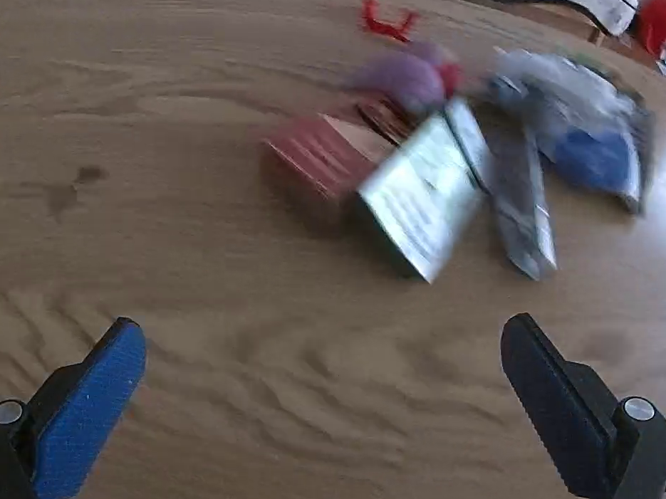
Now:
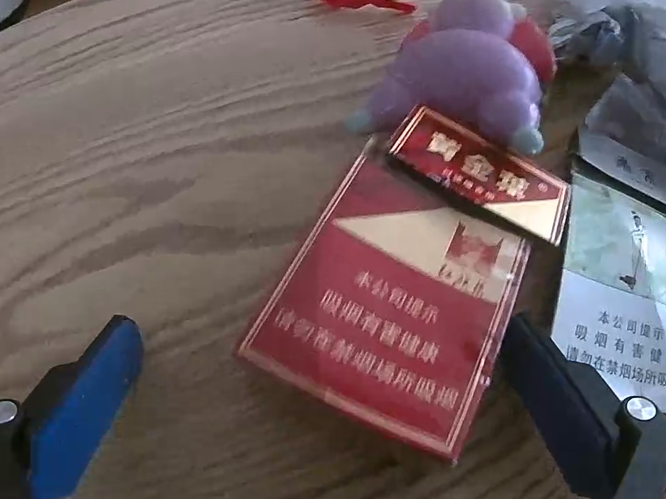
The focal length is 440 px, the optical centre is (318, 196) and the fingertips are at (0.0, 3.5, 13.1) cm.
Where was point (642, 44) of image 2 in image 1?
[539, 105]
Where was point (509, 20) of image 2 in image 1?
[442, 60]
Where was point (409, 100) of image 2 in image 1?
[368, 80]
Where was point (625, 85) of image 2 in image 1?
[523, 129]
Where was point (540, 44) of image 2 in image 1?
[457, 77]
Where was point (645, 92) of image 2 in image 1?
[530, 135]
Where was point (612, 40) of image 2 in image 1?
[515, 95]
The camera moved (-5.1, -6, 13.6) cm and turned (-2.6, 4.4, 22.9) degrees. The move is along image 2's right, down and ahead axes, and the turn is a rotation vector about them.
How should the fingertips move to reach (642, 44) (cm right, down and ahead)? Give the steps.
In image 1: (539, 105)
Lens distortion: too large to triangulate
Depth ≈ 15.0 cm
Right of the camera ≈ 14.7 cm
Down from the camera ≈ -6.9 cm
Offset = (right, down, depth) − fingertips = (14.7, -6.9, 15.0) − (0.0, 3.5, 13.1) = (14.7, -10.4, 1.9) cm
Between the fingers? no
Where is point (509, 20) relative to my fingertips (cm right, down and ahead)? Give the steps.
In image 1: (442, 60)
Lens distortion: too large to triangulate
Depth ≈ 14.1 cm
Right of the camera ≈ 7.0 cm
Down from the camera ≈ -6.4 cm
Offset = (right, down, depth) − fingertips = (7.0, -6.4, 14.1) − (0.0, 3.5, 13.1) = (7.0, -9.9, 1.0) cm
Between the fingers? no
